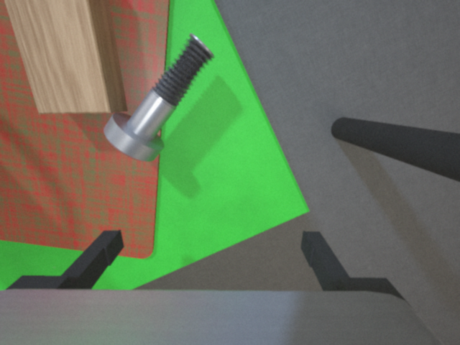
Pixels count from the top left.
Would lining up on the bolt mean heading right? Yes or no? no
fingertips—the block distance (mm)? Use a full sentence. The straight-line distance between the gripper tips and the block is 114 mm.
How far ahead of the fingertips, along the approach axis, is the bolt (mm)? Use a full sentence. The bolt lies ahead of the gripper tips, along the gripper axis, by 14 mm.
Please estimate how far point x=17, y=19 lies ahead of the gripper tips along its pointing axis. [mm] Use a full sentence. Depth-wise, along the approach, point x=17, y=19 lies in front of the fingers by 16 mm.
